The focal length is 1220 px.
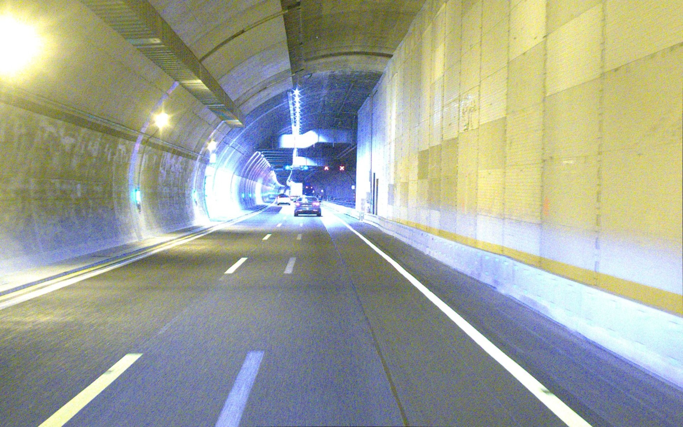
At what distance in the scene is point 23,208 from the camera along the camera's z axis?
2284 cm

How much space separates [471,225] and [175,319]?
1692cm

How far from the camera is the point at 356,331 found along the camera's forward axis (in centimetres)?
1377

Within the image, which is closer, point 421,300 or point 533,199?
point 421,300

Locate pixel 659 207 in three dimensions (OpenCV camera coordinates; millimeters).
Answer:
(3543, -12, 13493)

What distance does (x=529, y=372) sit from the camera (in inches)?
417

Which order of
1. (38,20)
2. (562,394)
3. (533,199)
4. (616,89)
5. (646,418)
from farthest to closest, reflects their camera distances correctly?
(533,199)
(38,20)
(616,89)
(562,394)
(646,418)

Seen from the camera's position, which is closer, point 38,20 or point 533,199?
point 38,20

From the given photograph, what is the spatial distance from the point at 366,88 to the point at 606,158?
2377 inches

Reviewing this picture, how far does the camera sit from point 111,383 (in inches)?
390

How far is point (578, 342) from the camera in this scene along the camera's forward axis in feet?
42.0

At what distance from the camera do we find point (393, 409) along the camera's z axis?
8738 mm

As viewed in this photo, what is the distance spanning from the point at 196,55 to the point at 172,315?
19.0 metres

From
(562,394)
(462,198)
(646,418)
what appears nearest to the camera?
(646,418)

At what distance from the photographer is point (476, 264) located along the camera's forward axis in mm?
23270

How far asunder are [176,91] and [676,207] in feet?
85.2

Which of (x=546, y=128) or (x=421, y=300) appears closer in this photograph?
(x=421, y=300)

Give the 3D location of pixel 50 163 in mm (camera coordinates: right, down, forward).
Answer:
(-5958, -942, 25163)

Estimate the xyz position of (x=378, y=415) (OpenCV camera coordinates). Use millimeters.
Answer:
(271, 1426, 8467)

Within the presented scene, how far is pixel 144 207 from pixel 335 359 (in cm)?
2736

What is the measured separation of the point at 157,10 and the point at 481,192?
888cm

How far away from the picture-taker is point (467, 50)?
108ft

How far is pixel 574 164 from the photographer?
59.6 feet
